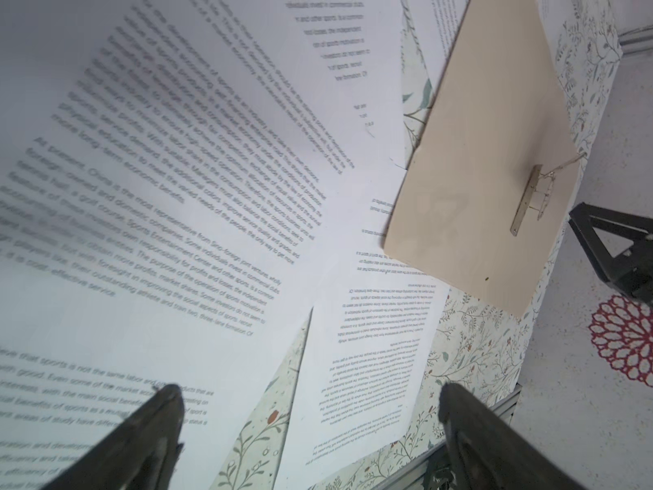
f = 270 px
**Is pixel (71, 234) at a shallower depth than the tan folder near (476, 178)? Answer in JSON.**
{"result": true}

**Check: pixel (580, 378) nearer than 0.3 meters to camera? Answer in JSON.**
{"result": false}

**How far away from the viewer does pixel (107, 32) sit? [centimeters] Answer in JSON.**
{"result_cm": 11.0}

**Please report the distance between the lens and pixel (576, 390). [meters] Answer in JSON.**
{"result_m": 0.632}

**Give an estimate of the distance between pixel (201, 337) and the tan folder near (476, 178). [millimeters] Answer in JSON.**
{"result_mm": 323}

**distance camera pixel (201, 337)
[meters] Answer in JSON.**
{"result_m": 0.166}

